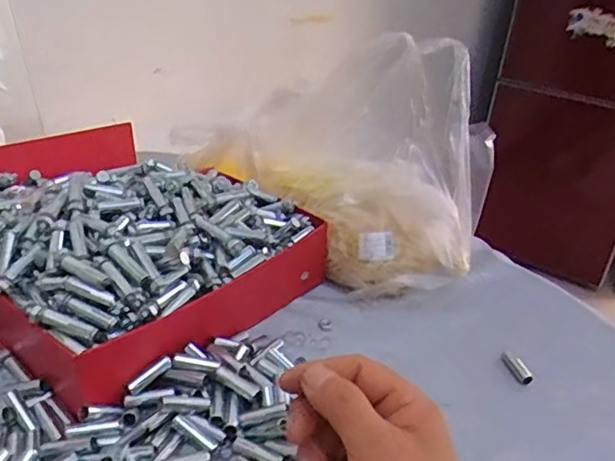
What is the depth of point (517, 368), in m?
0.546
